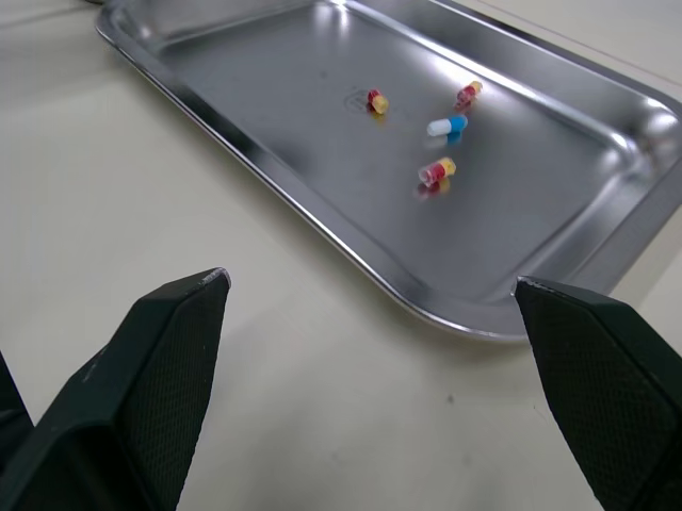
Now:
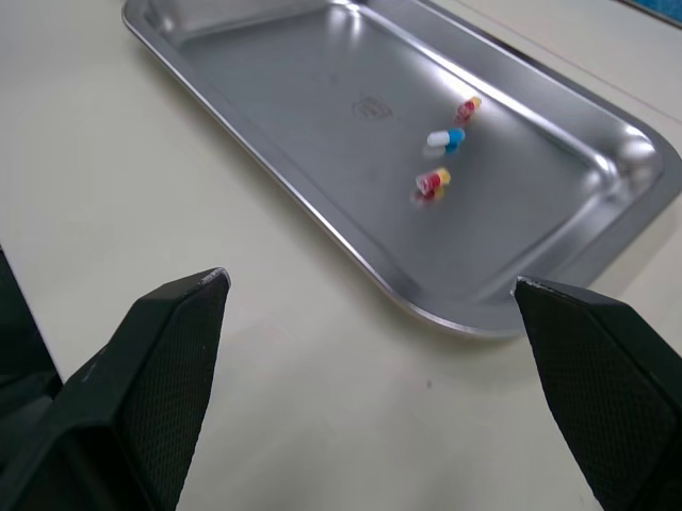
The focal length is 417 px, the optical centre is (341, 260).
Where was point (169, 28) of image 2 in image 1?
[147, 35]
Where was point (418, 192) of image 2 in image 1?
[421, 185]
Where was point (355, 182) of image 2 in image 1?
[351, 180]
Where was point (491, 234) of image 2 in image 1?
[505, 226]
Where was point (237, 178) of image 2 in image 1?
[223, 184]
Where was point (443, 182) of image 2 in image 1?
[448, 173]
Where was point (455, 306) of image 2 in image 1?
[471, 308]
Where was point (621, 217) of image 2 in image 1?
[648, 196]
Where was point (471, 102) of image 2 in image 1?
[471, 87]
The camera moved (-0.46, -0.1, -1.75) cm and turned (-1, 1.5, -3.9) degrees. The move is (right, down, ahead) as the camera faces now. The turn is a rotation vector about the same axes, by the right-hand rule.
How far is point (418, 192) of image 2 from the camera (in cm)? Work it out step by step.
Same point in image 1: (421, 185)
Lens distortion: small
With the camera's turn undone = (421, 185) rotated by (1, -1.5, 3.9) degrees = (415, 183)
Shift in y = 183 - 192 = -9 px, too small to triangulate
Depth ~ 21.5 cm
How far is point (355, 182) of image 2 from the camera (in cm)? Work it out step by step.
Same point in image 1: (351, 180)
Lens distortion: small
With the camera's turn undone = (351, 180) rotated by (1, -1.5, 3.9) degrees = (346, 173)
Shift in x = 346 - 355 = -9 px, too small to triangulate
Depth ~ 21.2 cm
